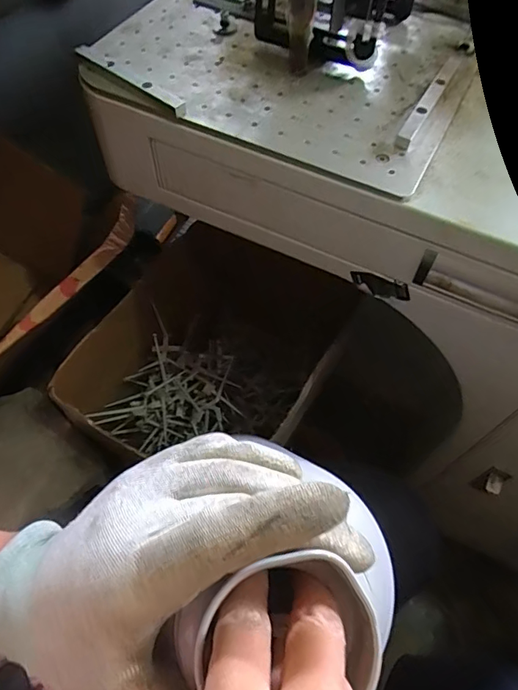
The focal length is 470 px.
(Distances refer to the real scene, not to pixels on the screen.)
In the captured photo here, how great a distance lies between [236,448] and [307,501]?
6.3cm

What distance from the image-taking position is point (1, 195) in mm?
734

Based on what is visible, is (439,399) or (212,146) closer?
(212,146)

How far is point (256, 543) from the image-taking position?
161 millimetres

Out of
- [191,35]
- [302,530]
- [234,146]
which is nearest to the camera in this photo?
[302,530]

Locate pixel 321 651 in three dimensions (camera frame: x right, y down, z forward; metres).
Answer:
(0.021, 0.104, 0.160)

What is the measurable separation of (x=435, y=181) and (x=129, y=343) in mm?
496

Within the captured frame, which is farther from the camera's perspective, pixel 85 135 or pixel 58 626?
pixel 85 135

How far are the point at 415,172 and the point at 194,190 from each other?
0.714ft

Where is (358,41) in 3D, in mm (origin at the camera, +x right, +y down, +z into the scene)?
(88, -270, 422)

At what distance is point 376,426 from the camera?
2.787 ft

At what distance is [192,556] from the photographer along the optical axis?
163mm

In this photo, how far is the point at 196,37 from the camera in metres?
0.473

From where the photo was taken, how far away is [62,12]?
705 millimetres

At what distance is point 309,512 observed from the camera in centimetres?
15.8

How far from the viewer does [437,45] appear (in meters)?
0.475

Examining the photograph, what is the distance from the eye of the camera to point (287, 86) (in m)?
0.434

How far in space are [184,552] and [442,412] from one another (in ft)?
2.388

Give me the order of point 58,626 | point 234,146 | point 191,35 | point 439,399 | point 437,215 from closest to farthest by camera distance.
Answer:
point 58,626 < point 437,215 < point 234,146 < point 191,35 < point 439,399

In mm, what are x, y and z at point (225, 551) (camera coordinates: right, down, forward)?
(-11, 70, 161)

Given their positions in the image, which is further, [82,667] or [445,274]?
[445,274]

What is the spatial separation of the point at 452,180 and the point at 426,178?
0.023m

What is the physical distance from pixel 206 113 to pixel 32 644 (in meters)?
0.395
